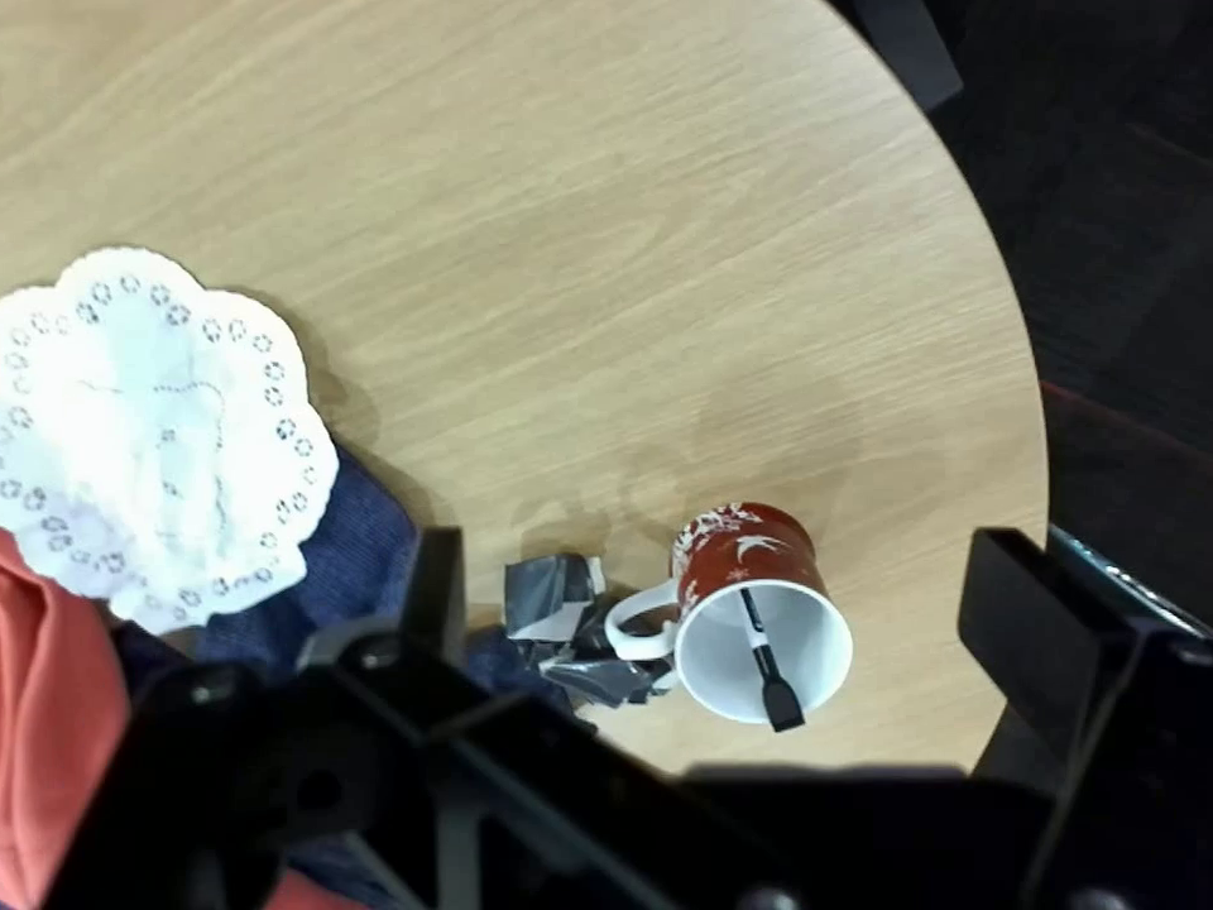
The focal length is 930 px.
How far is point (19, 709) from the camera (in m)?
0.54
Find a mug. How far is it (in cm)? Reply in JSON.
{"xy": [746, 551], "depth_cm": 51.0}
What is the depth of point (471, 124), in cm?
48.5
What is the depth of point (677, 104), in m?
0.47
